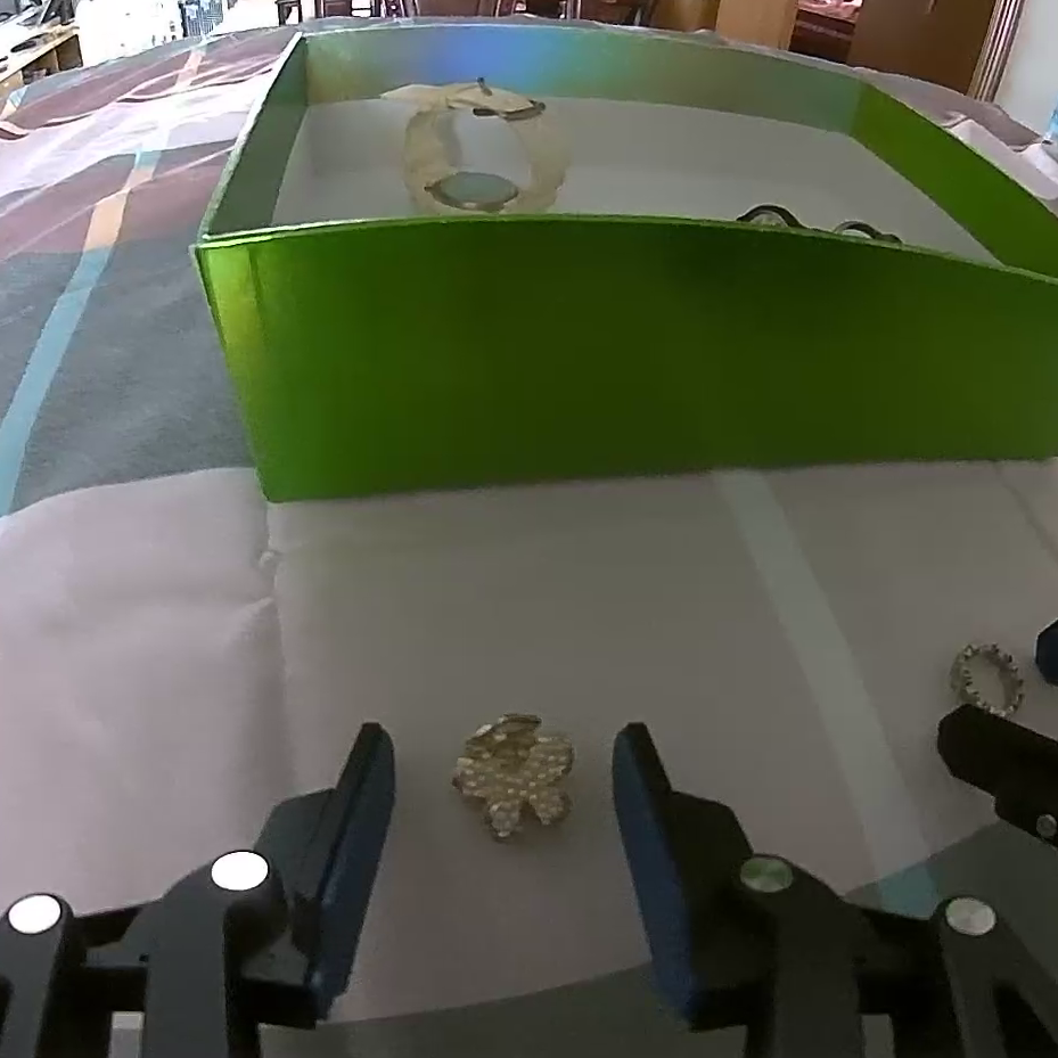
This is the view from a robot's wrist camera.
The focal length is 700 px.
For the cream watch to end up at the green box near (671, 375), does it shift right or left?
right
To reach the cream watch in this image, which way should the pearl flower brooch go vertically?
up
Is a finger opening of 3.3cm too small for the pearl flower brooch? Reply YES or NO.
NO
Which way does the cream watch have to go in the picture to reach the green box near (671, 375)? Up or down?
down
The green box near (671, 375) stays put while the cream watch is moved to it. Is that move closer to the camera or farther from the camera?
closer
If the robot picked up the cream watch and carried it to the pearl flower brooch, would that object end up farther from the camera or closer to it than where it started?
closer
